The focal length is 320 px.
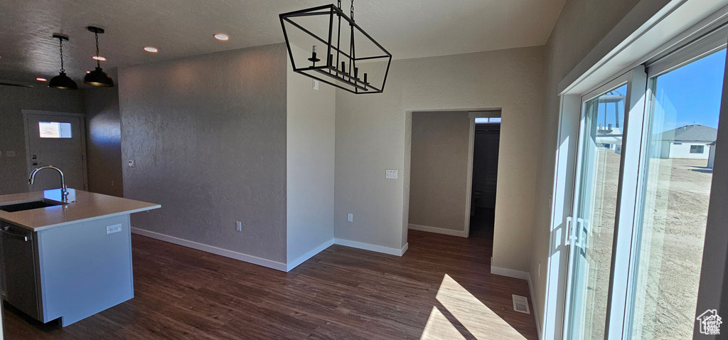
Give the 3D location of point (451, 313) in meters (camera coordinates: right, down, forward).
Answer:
(0.79, 1.29, 2.86)

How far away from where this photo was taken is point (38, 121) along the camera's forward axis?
6.27 metres

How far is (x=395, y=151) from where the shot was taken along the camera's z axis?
4133 millimetres

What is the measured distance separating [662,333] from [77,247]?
3.75m

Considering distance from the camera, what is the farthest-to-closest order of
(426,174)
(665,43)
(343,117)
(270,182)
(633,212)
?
(426,174) > (343,117) > (270,182) > (633,212) > (665,43)

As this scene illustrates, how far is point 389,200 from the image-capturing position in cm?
425

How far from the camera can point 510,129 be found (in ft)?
11.6

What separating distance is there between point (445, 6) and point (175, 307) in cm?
346

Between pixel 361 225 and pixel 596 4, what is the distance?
354cm

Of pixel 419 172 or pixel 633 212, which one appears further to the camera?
pixel 419 172

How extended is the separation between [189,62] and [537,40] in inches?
162

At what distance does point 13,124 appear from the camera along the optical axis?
593cm

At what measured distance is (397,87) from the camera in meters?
4.04

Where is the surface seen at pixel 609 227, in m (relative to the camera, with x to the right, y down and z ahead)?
(1.24, 0.29, 1.60)

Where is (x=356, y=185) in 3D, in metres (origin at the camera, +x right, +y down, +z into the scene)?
(-0.10, 0.21, 4.43)

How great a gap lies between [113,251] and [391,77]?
3454 mm

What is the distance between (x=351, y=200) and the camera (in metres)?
4.50

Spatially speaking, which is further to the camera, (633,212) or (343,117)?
(343,117)

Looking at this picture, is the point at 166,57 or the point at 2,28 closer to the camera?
the point at 2,28

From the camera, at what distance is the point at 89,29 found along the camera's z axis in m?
3.09

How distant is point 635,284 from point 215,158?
4.15 m

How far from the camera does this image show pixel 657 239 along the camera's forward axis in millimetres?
1178

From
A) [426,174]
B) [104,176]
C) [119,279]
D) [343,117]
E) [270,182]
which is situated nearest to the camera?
[119,279]
